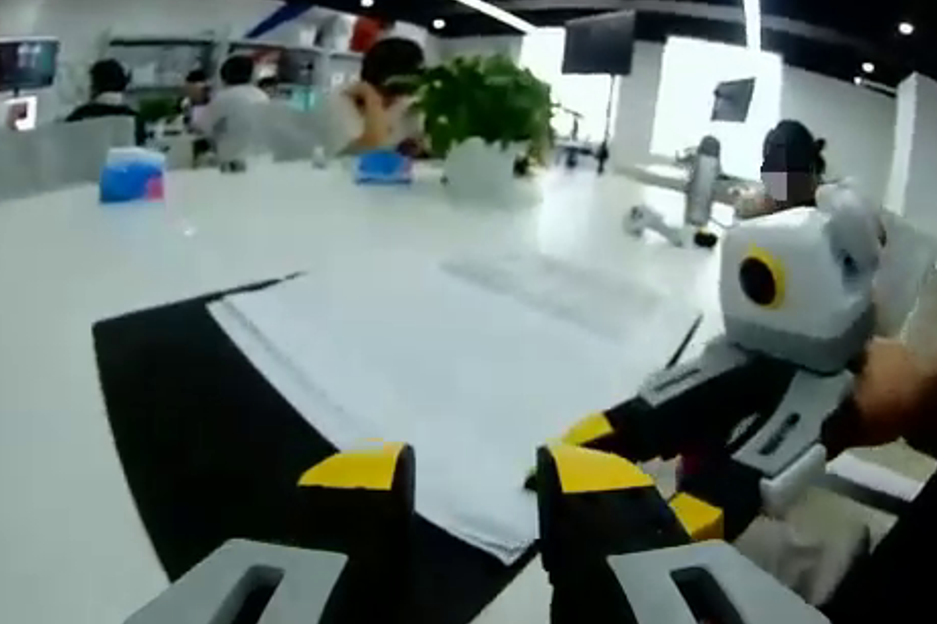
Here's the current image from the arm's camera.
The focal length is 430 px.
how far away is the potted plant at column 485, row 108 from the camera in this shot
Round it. Depth: 0.78 metres.
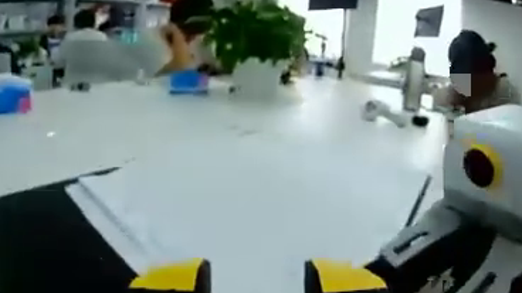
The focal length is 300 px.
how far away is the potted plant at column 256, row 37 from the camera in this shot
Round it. Depth: 0.78 metres.
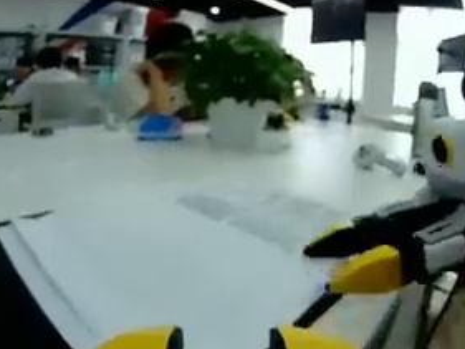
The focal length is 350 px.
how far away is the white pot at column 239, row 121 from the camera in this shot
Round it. Depth: 0.89 metres.
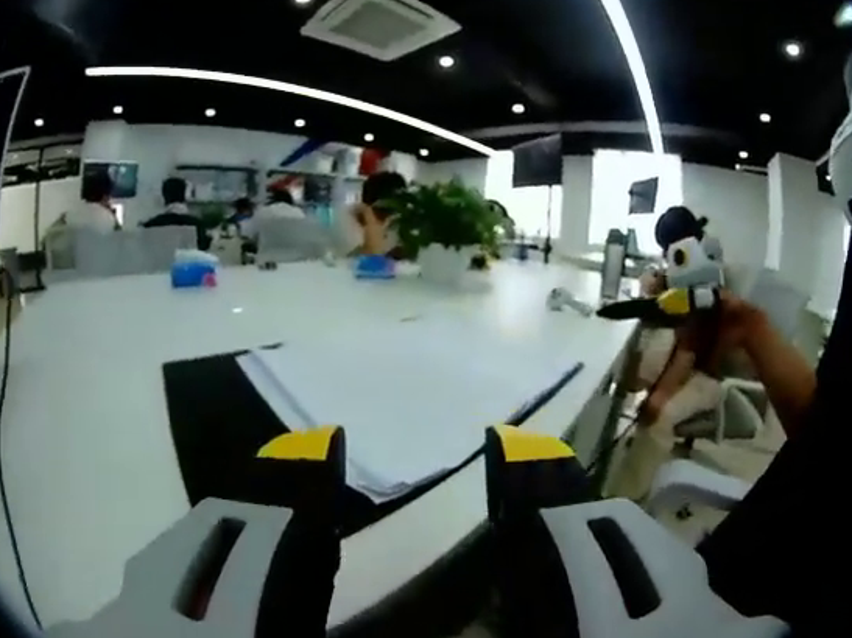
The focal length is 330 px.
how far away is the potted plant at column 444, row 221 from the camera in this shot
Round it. Depth: 0.86 metres.
